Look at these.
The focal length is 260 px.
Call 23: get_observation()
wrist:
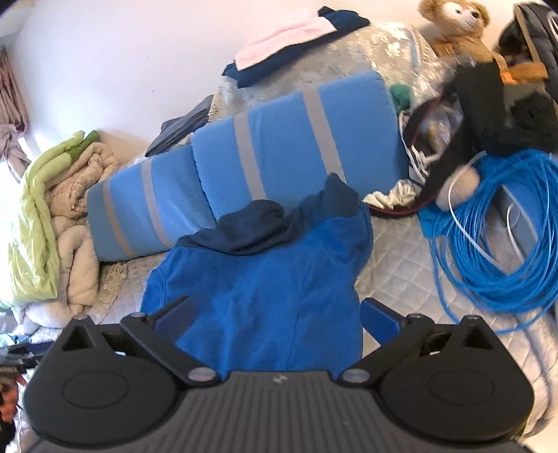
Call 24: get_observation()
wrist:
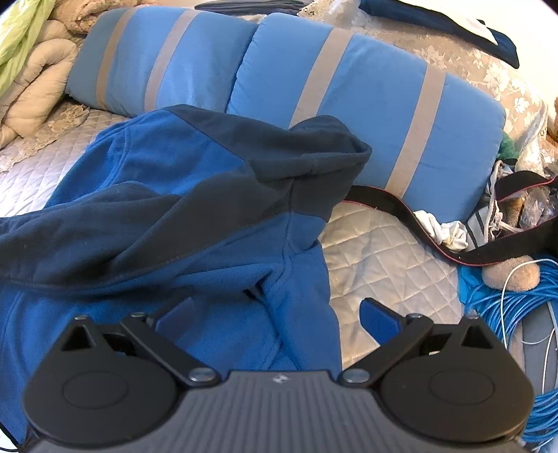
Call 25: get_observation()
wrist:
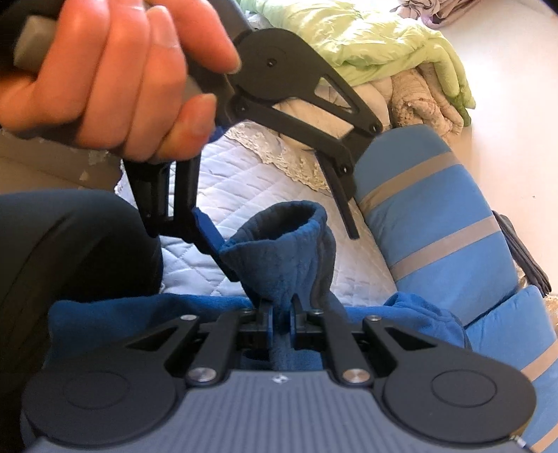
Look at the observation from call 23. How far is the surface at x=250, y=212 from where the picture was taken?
70.7 centimeters

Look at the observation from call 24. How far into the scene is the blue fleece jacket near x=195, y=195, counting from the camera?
26.8 centimeters

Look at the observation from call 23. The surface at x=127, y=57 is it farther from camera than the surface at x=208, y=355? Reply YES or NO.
YES

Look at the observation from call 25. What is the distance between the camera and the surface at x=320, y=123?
64.9 centimeters

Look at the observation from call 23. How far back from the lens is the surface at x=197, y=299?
58.9 centimeters

